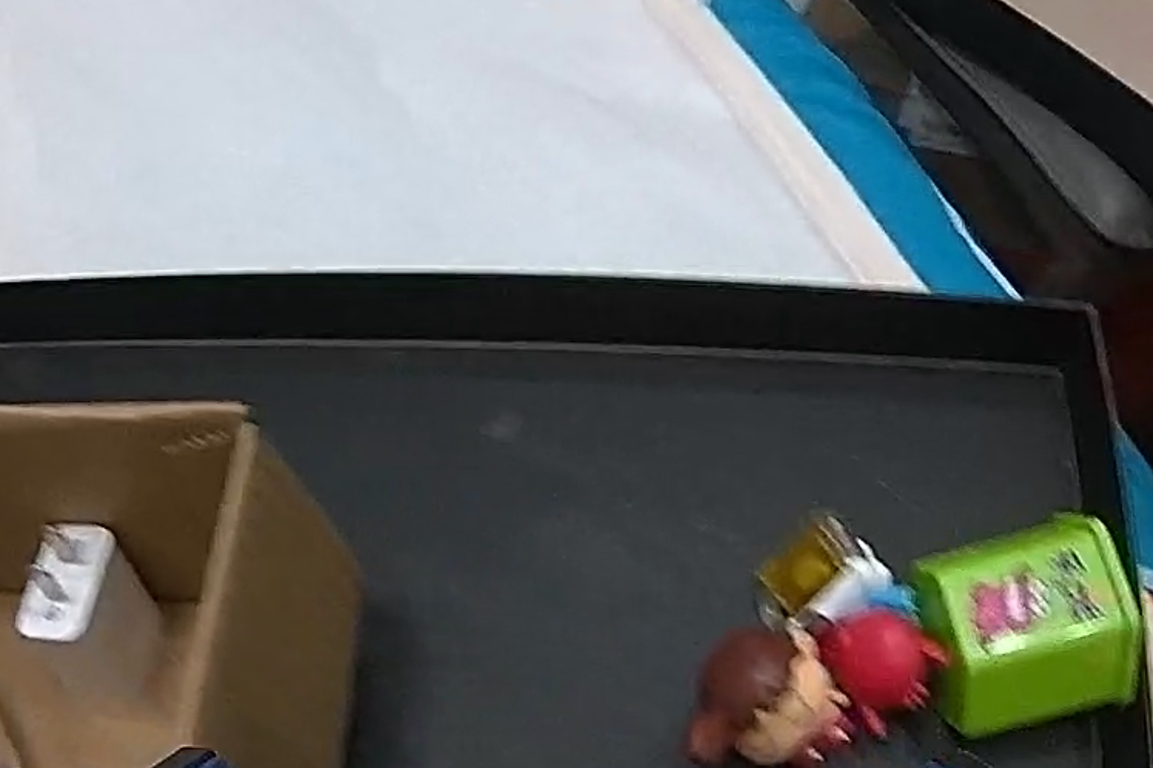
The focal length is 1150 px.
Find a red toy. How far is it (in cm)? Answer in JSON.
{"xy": [879, 657], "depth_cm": 29.8}
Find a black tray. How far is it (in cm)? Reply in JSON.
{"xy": [540, 333], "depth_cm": 38.4}
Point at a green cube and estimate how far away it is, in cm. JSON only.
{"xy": [1033, 626], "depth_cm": 27.7}
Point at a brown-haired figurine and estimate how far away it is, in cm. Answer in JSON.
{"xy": [763, 696], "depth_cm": 28.5}
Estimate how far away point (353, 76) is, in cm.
48.2
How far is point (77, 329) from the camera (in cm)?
40.6
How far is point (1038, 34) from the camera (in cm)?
44.2
